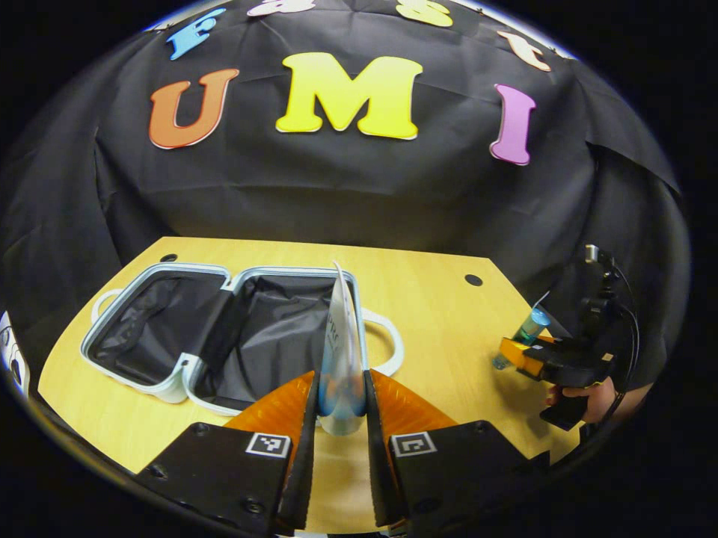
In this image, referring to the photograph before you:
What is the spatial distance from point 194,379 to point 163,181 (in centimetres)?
68.4

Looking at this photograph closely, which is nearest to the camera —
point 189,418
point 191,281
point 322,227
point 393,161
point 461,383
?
point 189,418

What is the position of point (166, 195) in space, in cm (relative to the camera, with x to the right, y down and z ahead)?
(-59.3, -26.9, 53.3)

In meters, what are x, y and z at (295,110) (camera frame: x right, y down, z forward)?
(-0.146, -0.436, 0.445)

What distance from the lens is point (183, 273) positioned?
401mm

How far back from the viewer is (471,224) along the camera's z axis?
627 millimetres

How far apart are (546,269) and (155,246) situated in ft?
4.44

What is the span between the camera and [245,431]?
2.39 inches

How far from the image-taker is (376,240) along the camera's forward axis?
2.157 ft

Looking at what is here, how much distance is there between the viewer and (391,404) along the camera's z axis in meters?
0.10

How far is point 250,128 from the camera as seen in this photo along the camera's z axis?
460 mm

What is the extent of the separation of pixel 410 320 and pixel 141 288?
536 mm

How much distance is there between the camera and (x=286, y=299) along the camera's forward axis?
43.2 cm

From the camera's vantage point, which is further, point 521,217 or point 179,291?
point 521,217

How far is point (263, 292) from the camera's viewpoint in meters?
0.43

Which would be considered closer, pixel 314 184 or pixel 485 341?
pixel 485 341

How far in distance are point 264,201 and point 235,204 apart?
0.285 ft

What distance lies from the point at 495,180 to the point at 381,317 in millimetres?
529

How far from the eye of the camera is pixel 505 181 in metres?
0.54

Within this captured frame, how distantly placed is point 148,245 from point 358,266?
30.44 inches

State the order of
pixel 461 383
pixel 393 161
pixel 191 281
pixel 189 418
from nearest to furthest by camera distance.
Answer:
pixel 189 418 → pixel 461 383 → pixel 191 281 → pixel 393 161

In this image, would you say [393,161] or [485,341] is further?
[393,161]

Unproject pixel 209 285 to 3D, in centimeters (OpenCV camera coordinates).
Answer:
(-28.2, 3.5, 39.0)
